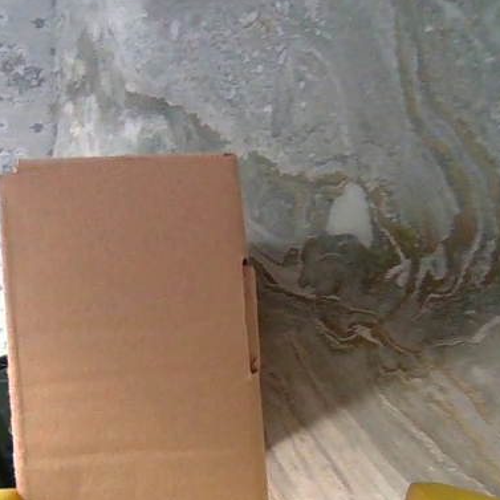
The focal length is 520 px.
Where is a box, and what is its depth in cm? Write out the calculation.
Location: (131, 308)
Edge pixels: (12, 405), (257, 389)
Size in pixels = sqrt((257 - 12)^2 + (405 - 389)^2) = 246 px
Physical size ≈ 4.2 cm
Depth = focal length * physical size / size in pixels = 520 * 4.2 / 246 = 8.9 cm
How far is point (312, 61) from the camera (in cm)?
17.5
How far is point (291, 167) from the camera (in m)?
0.189
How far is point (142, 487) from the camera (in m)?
0.087
